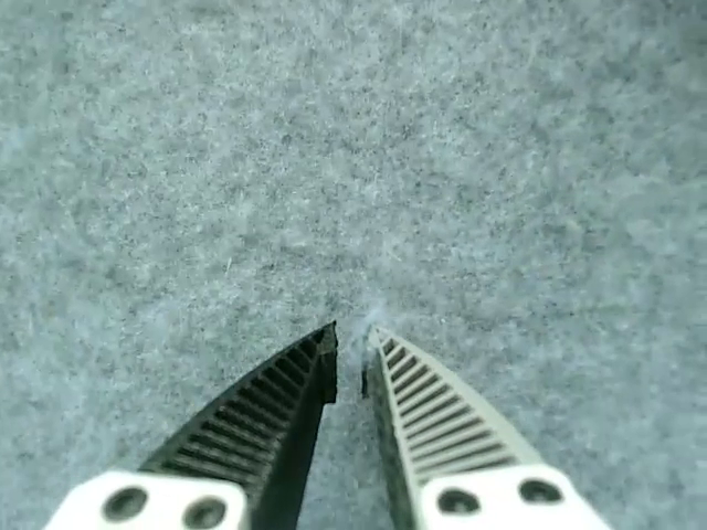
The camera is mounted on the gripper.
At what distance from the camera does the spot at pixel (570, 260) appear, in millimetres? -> approximately 123 millimetres
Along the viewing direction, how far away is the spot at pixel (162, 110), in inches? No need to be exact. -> approximately 6 inches
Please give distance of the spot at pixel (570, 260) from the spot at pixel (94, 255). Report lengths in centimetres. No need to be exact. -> approximately 13 centimetres
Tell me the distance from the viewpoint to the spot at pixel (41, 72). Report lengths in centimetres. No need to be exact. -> approximately 15 centimetres
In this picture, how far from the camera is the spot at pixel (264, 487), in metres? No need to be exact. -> approximately 0.08 metres
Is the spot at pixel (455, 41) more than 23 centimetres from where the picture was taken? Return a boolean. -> false
